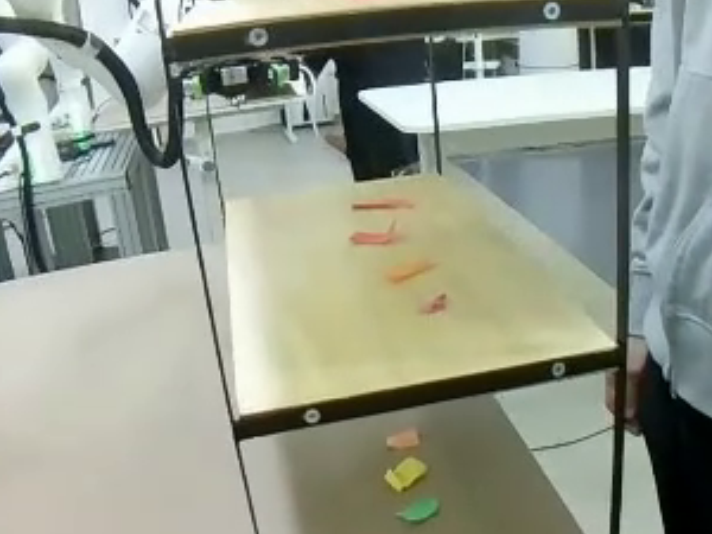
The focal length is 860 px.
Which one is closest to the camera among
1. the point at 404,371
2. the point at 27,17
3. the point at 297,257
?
the point at 404,371

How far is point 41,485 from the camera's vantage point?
0.666 m

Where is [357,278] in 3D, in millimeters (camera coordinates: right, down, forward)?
(1, 8, 566)

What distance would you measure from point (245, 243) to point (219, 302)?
13.77 inches

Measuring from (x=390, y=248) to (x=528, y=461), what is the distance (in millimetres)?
189

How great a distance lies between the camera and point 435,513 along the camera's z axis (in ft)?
1.881

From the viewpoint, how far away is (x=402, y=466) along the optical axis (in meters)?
0.629

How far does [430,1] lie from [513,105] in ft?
5.559

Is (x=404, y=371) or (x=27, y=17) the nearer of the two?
(x=404, y=371)

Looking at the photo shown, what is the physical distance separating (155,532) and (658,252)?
47.2 cm

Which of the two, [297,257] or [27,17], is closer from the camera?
[297,257]

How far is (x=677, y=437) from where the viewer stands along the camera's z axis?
75.1 cm

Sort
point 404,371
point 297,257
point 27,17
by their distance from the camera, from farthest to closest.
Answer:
1. point 27,17
2. point 297,257
3. point 404,371

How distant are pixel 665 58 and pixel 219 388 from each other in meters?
0.506

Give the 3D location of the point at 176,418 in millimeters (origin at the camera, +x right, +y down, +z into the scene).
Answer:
(-162, 133, 748)

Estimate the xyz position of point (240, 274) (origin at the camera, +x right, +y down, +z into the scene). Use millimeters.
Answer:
(-81, 4, 600)

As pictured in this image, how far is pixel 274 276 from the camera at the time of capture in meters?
0.588

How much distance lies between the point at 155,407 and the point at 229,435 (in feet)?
0.334

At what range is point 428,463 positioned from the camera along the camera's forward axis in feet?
2.082

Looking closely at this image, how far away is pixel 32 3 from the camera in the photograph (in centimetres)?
103.0

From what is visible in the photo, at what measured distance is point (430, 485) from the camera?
607 millimetres

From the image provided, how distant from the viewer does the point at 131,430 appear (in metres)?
0.736
